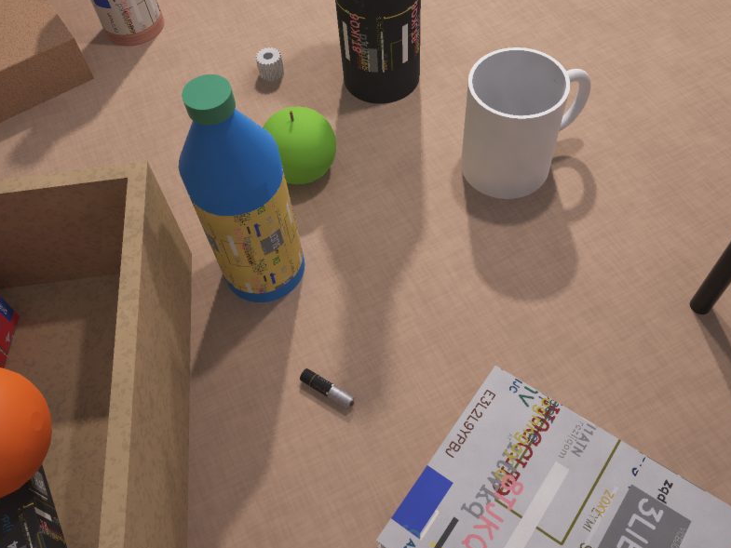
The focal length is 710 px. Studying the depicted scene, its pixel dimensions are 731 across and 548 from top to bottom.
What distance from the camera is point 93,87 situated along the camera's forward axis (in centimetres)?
72.1

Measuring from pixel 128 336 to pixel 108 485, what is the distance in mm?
90

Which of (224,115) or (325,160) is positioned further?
(325,160)

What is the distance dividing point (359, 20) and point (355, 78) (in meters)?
0.072

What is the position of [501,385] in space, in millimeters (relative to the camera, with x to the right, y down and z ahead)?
(97, 80, 503)

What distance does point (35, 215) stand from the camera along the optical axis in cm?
52.0

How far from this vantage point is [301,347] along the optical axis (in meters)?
0.553

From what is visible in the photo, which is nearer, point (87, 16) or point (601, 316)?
point (601, 316)

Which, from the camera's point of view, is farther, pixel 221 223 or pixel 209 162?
pixel 221 223

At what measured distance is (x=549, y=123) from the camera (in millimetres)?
548

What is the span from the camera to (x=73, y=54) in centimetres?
69.6

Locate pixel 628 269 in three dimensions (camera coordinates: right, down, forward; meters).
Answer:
(0.213, -0.004, 0.573)

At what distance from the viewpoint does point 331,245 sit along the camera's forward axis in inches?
23.71

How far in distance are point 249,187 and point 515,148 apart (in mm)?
225

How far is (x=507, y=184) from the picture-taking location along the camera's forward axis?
601 millimetres

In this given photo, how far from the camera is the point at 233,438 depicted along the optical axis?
51.7 centimetres

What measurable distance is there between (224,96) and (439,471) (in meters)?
0.278
